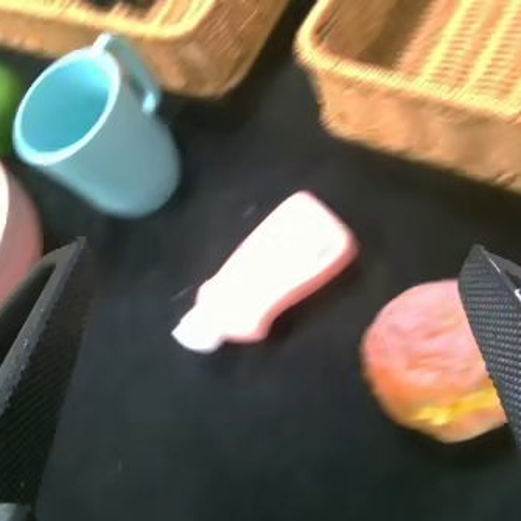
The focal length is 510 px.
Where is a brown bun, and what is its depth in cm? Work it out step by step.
Position in the image: (420, 355)
Endpoints: (399, 296), (451, 441)
Size in pixels = √((451 − 399)² + (441 − 296)²) = 154 px
Real size ≈ 7.2 cm
Depth = focal length × real size ÷ size in pixels = 510 × 7.2 ÷ 154 = 23.8 cm
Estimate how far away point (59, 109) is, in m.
0.343
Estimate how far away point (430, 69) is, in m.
0.321
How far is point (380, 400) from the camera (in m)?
0.269
